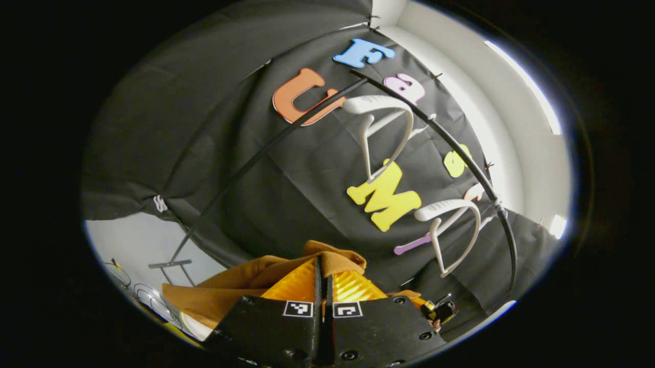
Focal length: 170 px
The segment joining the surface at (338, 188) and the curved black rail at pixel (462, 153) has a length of 20 in.
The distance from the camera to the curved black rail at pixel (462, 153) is 8 in.
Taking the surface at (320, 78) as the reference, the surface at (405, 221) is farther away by 5 in.
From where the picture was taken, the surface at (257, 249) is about 34 in away.
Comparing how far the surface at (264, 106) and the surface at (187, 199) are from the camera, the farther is the surface at (187, 199).
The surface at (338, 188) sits 26 in from the camera.
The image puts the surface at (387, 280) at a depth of 33 in.
